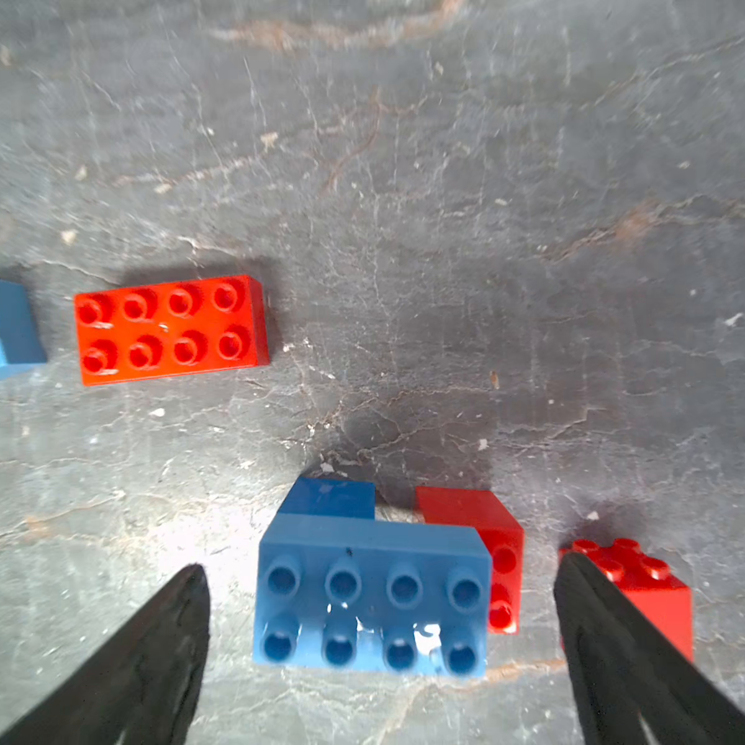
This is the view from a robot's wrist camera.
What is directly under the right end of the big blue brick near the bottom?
A red brick
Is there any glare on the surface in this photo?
Yes, a bright patch of light reflects off the surface in the lower left.
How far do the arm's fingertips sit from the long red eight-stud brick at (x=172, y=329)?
11.3 centimeters
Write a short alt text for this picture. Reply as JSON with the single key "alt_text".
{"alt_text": "Red and blue toy building bricks on a cracked grey surface, with two dark gripper fingers at the bottom edge."}
